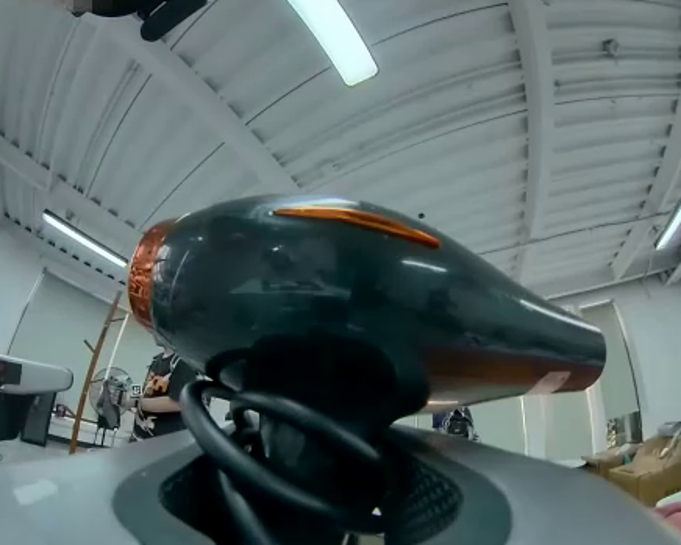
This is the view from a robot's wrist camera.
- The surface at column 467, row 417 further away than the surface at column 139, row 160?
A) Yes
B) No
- A
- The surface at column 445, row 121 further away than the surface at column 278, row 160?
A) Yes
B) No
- B
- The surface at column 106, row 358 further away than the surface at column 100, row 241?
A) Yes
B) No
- A
